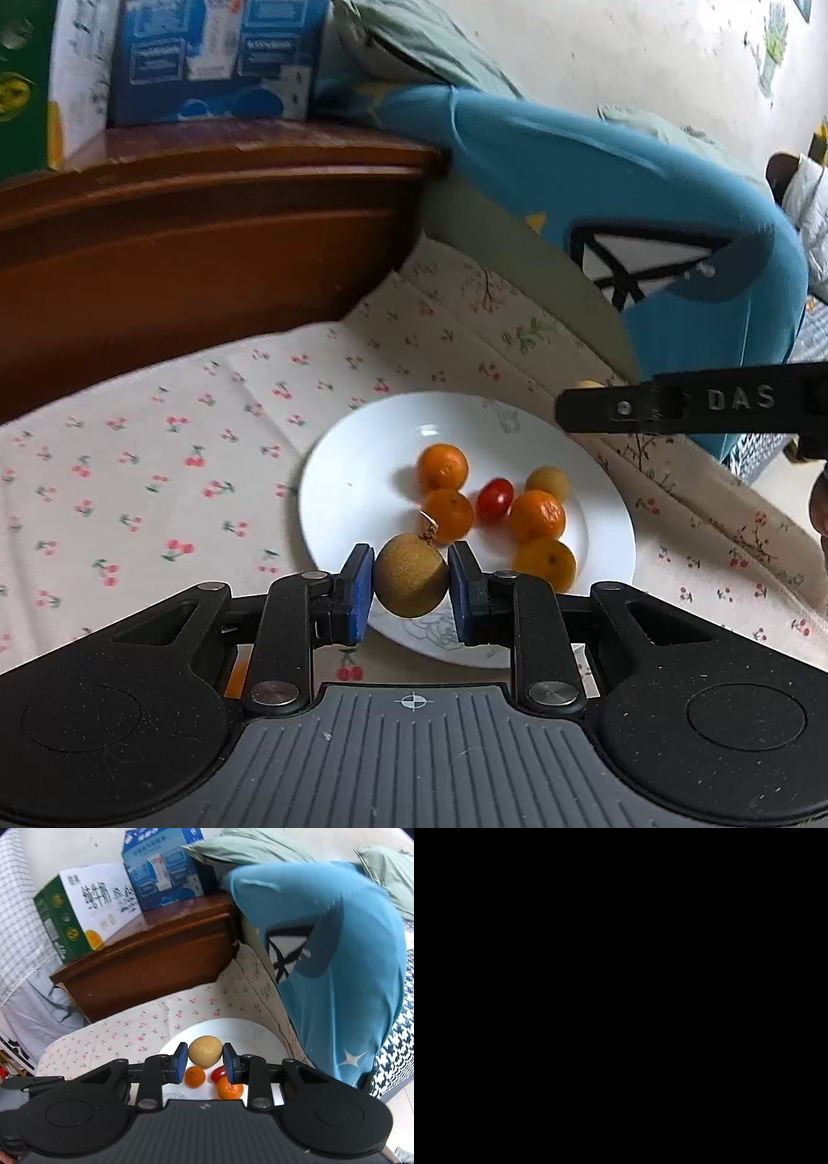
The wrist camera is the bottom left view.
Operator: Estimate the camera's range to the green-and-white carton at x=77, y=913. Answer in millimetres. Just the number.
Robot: 301
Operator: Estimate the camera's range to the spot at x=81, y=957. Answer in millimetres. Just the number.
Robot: 358
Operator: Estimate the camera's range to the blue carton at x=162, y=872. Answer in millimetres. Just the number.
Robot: 451
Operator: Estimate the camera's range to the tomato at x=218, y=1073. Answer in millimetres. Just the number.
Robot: 237
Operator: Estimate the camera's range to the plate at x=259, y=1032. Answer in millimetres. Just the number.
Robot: 275
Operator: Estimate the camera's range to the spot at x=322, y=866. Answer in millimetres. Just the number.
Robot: 93
